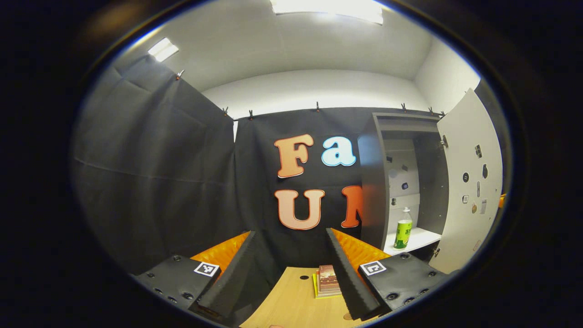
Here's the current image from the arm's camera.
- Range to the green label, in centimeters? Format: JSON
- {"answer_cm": 39.1}
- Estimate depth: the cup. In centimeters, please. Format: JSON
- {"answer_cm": null}
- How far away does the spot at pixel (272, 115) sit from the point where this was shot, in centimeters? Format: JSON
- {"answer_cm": 118.4}
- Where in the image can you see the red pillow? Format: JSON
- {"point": null}
